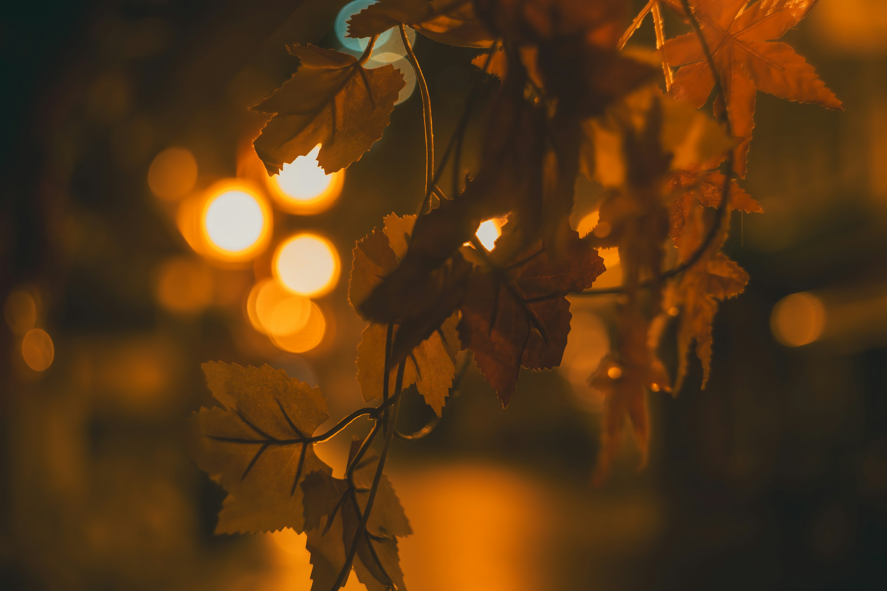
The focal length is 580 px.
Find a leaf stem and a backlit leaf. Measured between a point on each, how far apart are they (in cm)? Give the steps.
Leaf stem: pixel (425, 119), depth ~ 22.9 cm
Backlit leaf: pixel (259, 445), depth ~ 21.9 cm
Difference across the image ~ 14.1 cm
Depth difference = 22.9 - 21.9 = 1.0 cm
Straight-line distance = sqrt(difference across the image**2 + depth difference**2) = sqrt(14.1**2 + 1.0**2) = 14.1 cm
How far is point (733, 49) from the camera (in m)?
0.25
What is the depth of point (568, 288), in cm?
21.3
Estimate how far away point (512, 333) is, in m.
0.21
